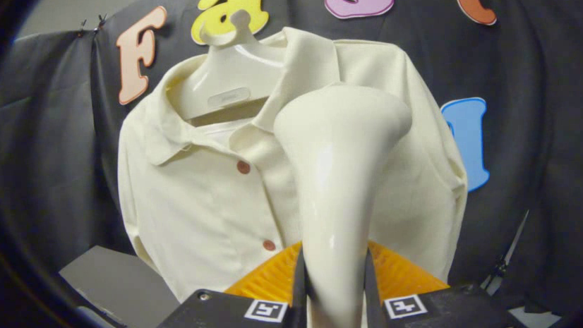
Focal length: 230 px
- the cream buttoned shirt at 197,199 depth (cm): 22.8
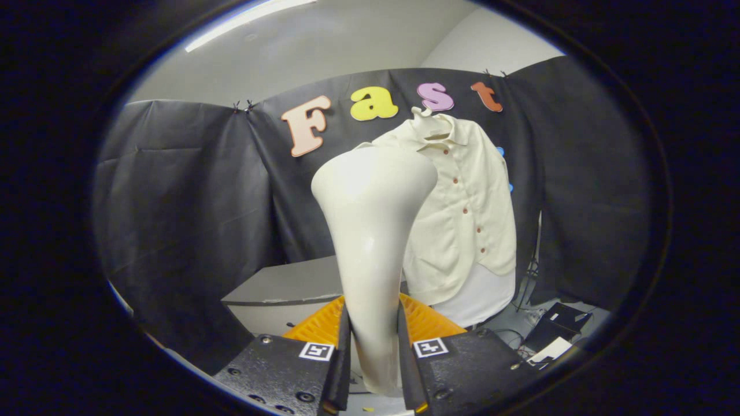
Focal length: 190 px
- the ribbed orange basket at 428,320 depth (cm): 9.2
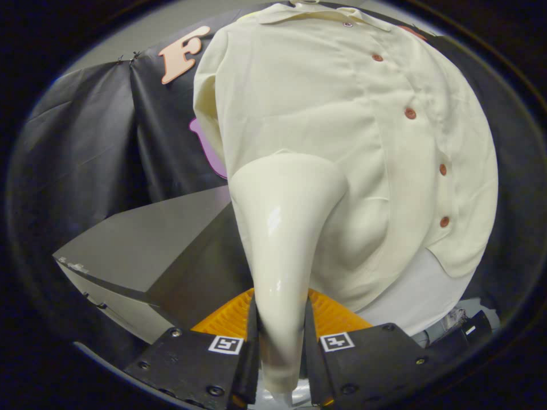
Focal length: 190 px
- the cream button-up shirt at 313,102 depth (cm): 15.6
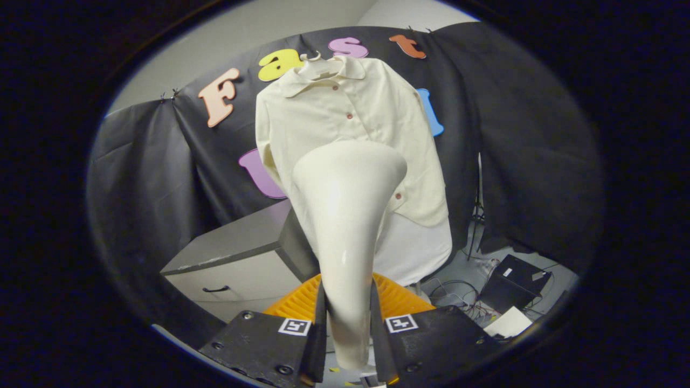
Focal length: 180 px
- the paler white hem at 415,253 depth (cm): 47.6
